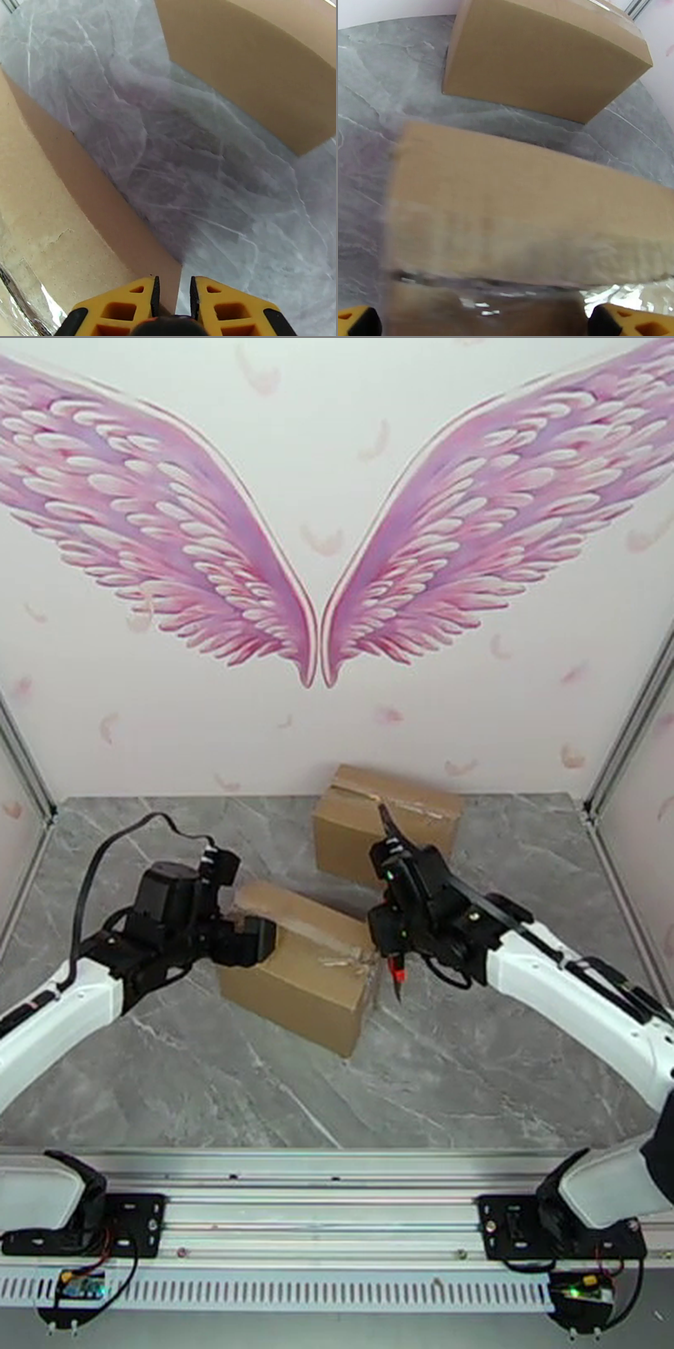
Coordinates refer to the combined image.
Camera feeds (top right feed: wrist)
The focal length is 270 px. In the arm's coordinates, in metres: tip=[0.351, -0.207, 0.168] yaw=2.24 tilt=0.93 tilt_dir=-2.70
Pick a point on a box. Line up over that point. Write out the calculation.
Box: pixel (523, 209)
Going straight down, the gripper lands at: (494, 320)
Error right in the picture ≈ 0.011 m
Error up in the picture ≈ 0.044 m
Picture right, in the arm's axes = (cos(yaw), sin(yaw)) = (cos(2.24), sin(2.24)) = (-0.620, 0.784)
Picture up, in the arm's axes = (-sin(yaw), cos(yaw)) = (-0.784, -0.620)
Move = error right × picture right + error up × picture up = 0.011 × (-0.620, 0.784) + 0.044 × (-0.784, -0.620) = (-0.041, -0.019) m
Target = tip + move = (0.351, -0.207) + (-0.041, -0.019) = (0.310, -0.226) m
Distance to move = √((-0.041)² + (-0.019)²) = 0.045 m
Lined up already (within 0.02 m)? 0.045 ≥ 0.02, so no
